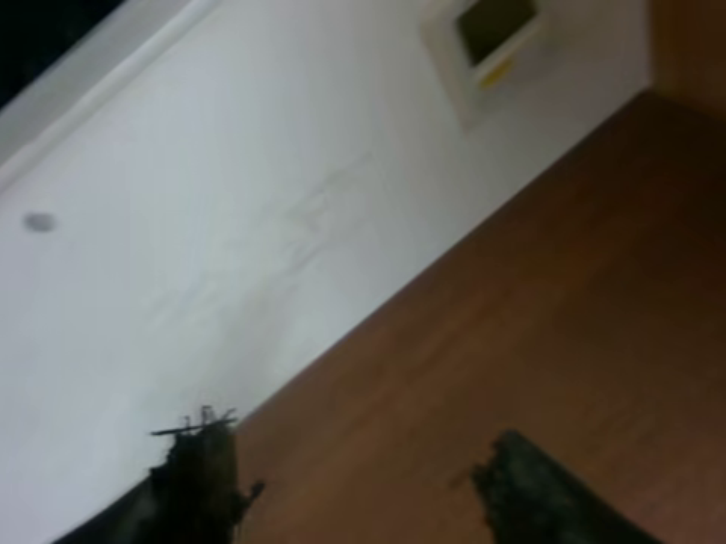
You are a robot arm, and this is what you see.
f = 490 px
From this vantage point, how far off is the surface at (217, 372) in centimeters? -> Roughly 55.9 cm
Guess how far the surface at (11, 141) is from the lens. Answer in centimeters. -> Roughly 36.1 cm
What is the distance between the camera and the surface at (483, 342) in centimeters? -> Roughly 52.3 cm
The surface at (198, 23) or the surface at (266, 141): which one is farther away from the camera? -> The surface at (266, 141)
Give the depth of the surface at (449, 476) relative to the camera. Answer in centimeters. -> Roughly 46.4 cm
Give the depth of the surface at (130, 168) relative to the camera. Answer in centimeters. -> Roughly 39.1 cm
